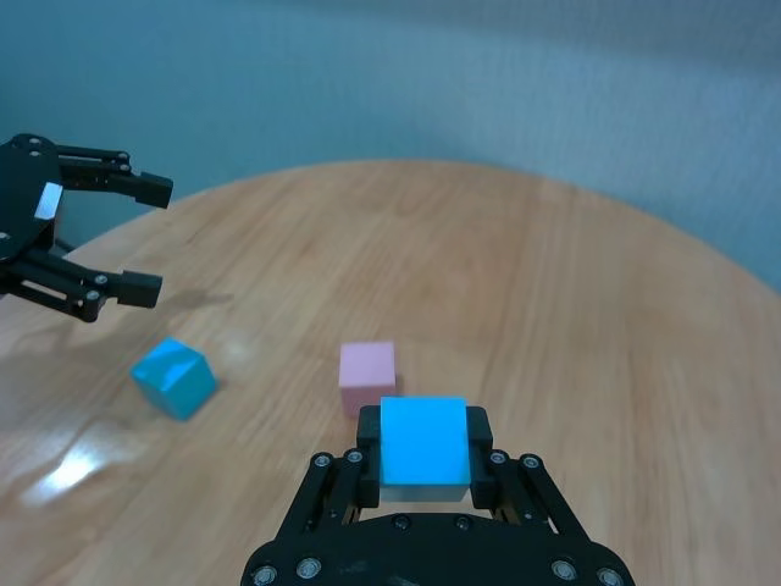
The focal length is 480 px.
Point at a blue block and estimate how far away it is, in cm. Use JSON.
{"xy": [175, 377], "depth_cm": 26.3}
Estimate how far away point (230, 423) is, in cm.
27.6
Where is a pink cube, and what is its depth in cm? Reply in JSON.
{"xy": [367, 366], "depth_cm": 26.3}
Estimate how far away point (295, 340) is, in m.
0.321
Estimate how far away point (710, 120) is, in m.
0.357
